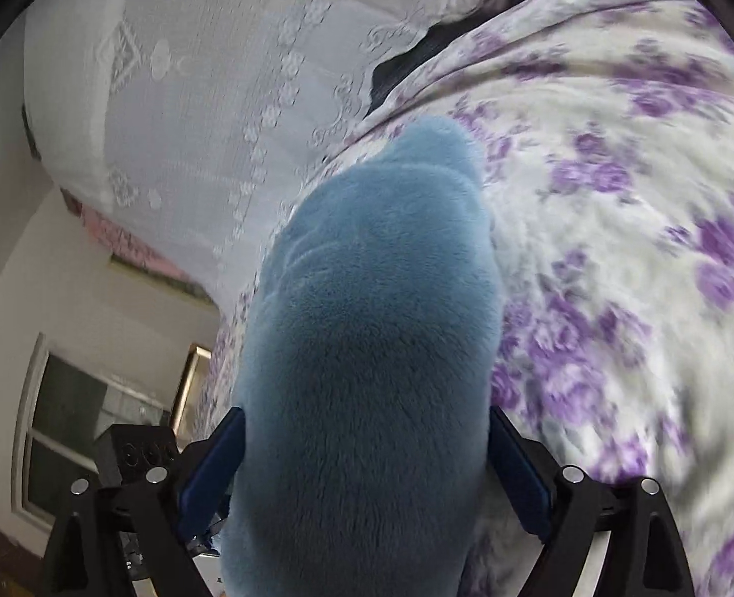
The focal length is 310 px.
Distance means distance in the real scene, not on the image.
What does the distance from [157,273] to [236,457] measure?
181.3 centimetres

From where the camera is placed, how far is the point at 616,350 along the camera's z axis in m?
0.076

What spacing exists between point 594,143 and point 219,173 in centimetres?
72.5

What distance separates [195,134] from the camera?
0.534m

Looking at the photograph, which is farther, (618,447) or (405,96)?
(405,96)

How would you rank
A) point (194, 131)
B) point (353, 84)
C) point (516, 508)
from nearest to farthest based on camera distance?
1. point (516, 508)
2. point (353, 84)
3. point (194, 131)

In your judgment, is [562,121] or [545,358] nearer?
[545,358]

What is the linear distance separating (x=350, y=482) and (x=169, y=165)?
0.816 meters

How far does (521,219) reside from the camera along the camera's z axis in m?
0.134

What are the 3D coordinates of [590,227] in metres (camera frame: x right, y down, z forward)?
(0.089, -0.030, 0.099)

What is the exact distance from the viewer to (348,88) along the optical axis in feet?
1.429

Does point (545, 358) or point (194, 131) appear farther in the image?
point (194, 131)

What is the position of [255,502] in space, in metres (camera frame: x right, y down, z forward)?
(-0.037, 0.066, 0.081)

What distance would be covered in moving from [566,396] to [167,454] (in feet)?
0.886

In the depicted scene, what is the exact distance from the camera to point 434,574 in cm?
6.7

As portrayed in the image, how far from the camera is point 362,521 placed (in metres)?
0.071

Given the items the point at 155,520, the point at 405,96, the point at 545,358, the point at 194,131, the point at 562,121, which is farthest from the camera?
the point at 194,131

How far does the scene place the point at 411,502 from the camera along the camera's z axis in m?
0.073

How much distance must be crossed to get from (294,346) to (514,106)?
0.191m

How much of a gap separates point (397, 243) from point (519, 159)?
0.106 meters

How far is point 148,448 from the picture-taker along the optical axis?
0.174 metres

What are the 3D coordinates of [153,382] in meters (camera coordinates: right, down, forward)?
(-1.177, 0.434, 1.366)

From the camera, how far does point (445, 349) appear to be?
0.086 meters
